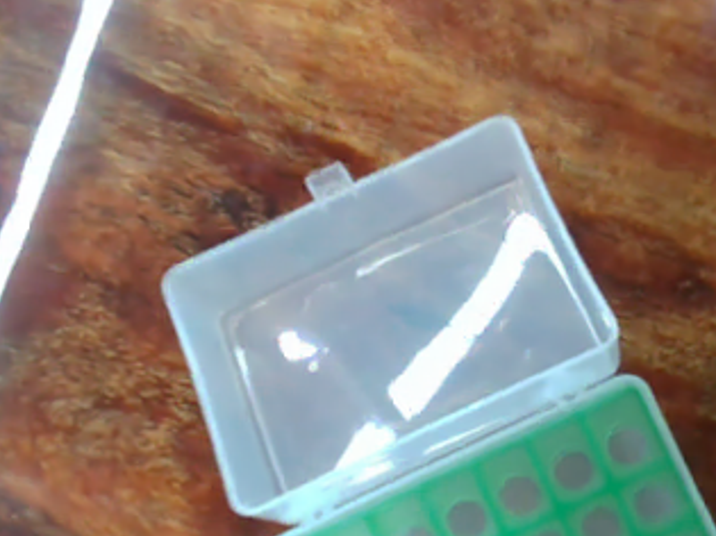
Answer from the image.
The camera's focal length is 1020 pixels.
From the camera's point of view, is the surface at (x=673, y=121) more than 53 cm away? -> no
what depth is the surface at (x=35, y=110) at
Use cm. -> 45.6 cm
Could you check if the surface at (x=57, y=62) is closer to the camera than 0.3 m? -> no
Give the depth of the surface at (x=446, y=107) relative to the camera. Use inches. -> 16.8 in
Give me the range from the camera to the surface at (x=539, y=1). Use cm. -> 42.0 cm
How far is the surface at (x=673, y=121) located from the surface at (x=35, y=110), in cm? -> 26.5 cm
